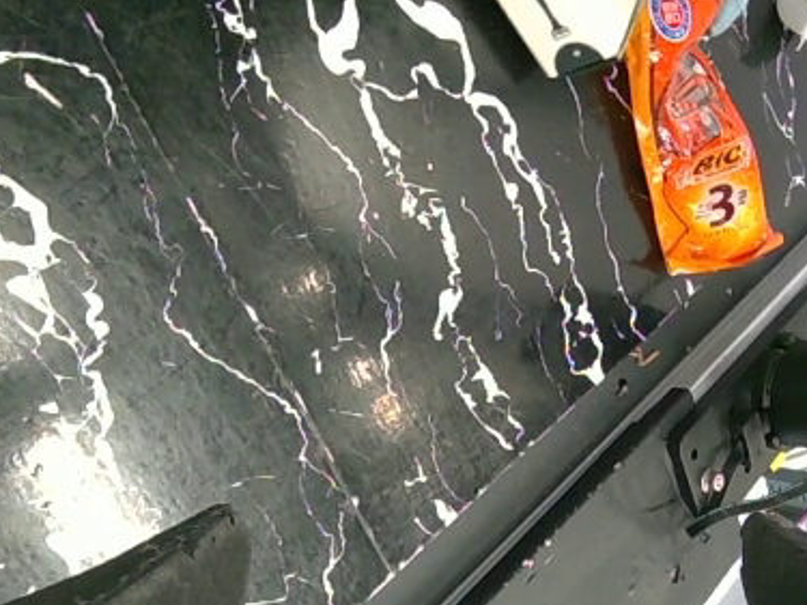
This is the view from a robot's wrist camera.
Input: What lateral offset separates the orange razor packet at (x=702, y=166) from the gripper's fingertips?
a) left by 9.3 cm
b) right by 9.3 cm
Output: b)
Input: How far forward of the tool tip is the orange razor packet at (x=702, y=166), along the tool axis?
a) 14.9 cm
b) 27.5 cm
Output: b)
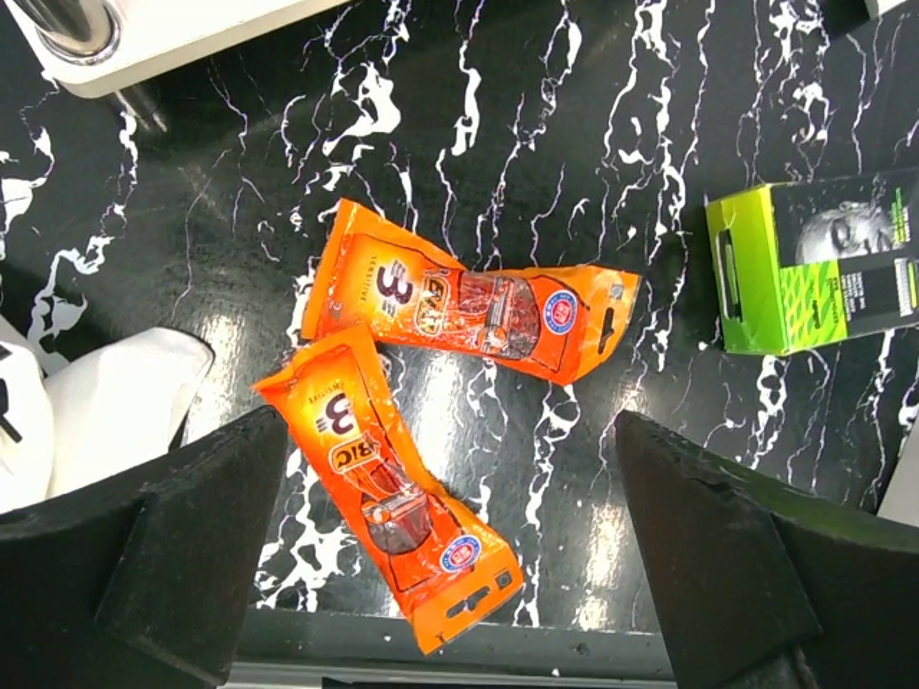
Input: What lateral offset separates the orange razor packet at (x=448, y=567) from the gripper's fingertips (cm)?
Output: left by 0.5 cm
Input: How far forward of the tool tip is the orange razor packet at (x=448, y=567), along the tool axis?
a) 5.5 cm
b) 2.7 cm
Output: b)
